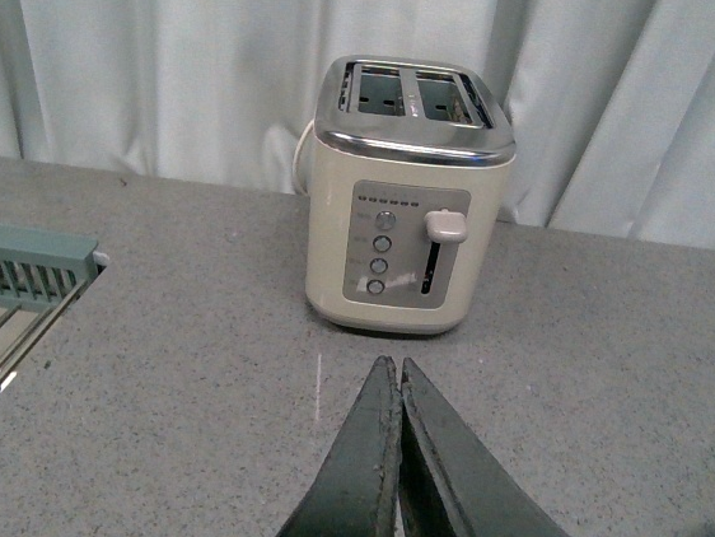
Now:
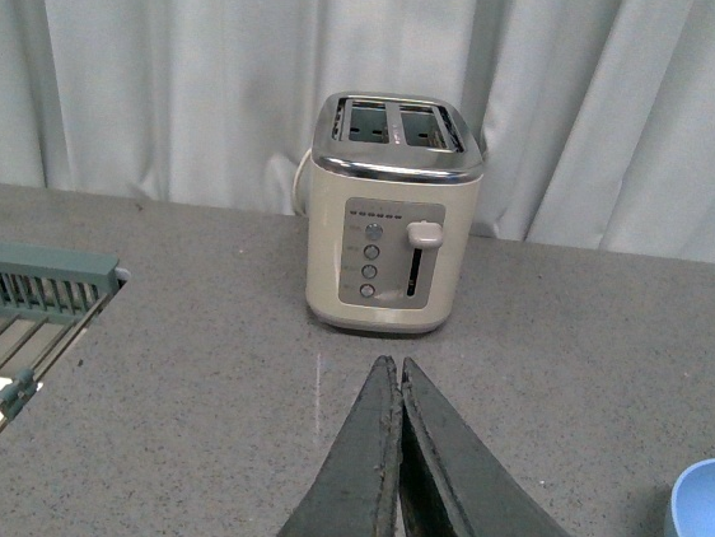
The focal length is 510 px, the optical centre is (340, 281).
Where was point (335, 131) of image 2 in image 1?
[341, 101]
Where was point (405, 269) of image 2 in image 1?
[420, 263]
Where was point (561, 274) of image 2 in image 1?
[587, 265]
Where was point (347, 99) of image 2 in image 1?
[356, 64]
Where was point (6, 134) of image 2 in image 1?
out of view
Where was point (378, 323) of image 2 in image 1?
[387, 323]
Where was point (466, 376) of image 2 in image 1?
[485, 384]
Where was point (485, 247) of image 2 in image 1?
[504, 234]
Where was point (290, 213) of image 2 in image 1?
[290, 191]
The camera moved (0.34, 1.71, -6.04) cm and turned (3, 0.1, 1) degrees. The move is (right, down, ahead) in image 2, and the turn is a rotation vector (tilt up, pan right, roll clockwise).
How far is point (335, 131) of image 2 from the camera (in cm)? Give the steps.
In image 1: (341, 101)
Lens distortion: small
Corrected for the turn = (341, 101) rotated by (-3, -0.1, -1) degrees = (337, 131)
Shift in x = 337 - 335 = 2 px, too small to triangulate
Depth: about 47.4 cm
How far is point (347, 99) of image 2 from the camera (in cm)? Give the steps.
In image 1: (356, 64)
Lens distortion: small
Corrected for the turn = (356, 64) rotated by (-3, -0.1, -1) degrees = (351, 95)
Shift in x = 351 - 347 = 4 px, too small to triangulate
Depth: about 56.4 cm
